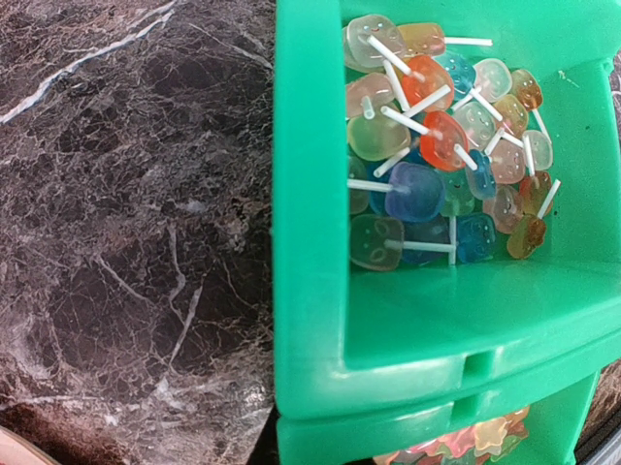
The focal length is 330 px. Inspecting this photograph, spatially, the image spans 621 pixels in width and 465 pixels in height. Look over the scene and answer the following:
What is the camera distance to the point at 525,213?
0.14 meters

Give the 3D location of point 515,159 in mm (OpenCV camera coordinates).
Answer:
(106, -37, 140)

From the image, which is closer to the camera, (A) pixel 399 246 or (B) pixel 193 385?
(A) pixel 399 246

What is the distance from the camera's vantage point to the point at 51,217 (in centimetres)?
14.7

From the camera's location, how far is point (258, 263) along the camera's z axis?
6.46 inches

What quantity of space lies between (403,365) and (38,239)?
0.19m

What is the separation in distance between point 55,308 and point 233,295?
4.08 inches

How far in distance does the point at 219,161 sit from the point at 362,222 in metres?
0.08

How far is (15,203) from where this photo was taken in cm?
14.2

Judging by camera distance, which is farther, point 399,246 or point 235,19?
point 235,19

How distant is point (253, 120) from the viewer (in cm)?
16.4

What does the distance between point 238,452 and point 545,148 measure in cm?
24.0

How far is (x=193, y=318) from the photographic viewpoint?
0.521 feet

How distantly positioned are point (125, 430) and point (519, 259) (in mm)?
235

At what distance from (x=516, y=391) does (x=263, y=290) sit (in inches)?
4.92

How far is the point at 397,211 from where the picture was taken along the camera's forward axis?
0.13m

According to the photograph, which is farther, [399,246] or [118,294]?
[118,294]

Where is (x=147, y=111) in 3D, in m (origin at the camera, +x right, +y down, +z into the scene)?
(-0.082, -0.065, 0.156)

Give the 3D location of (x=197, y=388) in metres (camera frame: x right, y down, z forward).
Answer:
(-0.056, 0.082, 0.158)

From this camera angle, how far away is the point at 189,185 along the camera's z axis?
0.16m

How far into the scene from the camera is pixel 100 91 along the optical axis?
0.495 ft
